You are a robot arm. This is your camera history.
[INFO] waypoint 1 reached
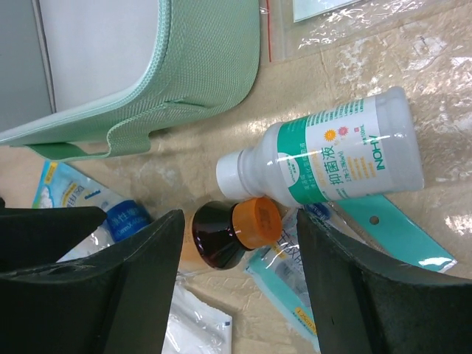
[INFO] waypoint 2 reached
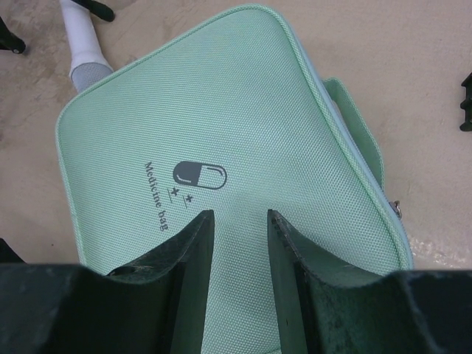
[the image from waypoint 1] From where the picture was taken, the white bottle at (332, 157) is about 12.1 cm away.
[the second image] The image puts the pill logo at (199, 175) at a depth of 19.9 cm.
